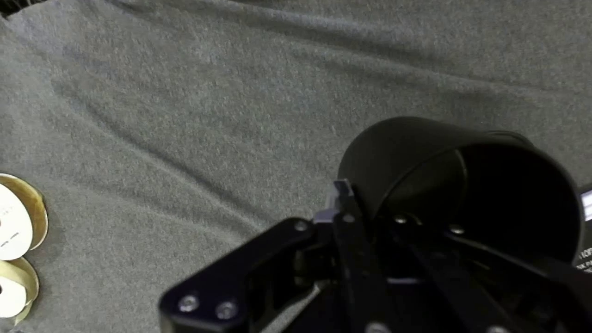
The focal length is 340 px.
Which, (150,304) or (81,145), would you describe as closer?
(81,145)

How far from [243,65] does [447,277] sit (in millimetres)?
290

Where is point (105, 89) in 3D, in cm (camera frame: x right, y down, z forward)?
(-20.1, -8.2, 35.7)

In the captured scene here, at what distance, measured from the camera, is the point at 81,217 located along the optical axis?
40.0 cm

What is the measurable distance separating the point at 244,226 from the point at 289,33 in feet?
0.671

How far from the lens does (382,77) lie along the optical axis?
31.6 cm

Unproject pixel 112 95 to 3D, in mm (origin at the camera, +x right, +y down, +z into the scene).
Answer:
(-194, -76, 358)

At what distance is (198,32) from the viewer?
0.330 m

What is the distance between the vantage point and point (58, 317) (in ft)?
1.446

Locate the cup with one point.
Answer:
(407, 138)

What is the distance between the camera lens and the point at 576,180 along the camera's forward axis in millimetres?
313

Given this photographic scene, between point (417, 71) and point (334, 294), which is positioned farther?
point (417, 71)

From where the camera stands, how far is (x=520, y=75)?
30.0 cm

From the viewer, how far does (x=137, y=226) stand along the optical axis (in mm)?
393

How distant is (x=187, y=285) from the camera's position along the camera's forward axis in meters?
0.090

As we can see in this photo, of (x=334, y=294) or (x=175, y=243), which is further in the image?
(x=175, y=243)

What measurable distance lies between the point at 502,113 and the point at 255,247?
29.3cm

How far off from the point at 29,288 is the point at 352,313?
50.1 cm
